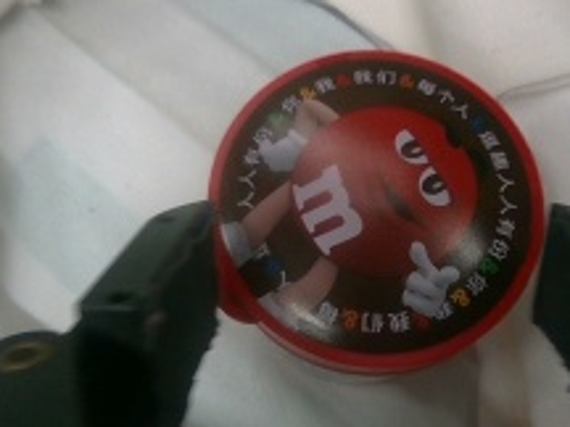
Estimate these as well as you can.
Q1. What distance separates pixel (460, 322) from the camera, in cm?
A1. Roughly 9.4 cm.

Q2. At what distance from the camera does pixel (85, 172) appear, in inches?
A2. Roughly 7.7 in.

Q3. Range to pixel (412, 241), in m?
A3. Roughly 0.100 m.

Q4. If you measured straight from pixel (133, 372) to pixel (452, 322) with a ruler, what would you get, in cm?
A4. Roughly 5.2 cm.

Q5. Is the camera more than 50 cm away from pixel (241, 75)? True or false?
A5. False.

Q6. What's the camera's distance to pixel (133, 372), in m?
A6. Roughly 0.072 m.

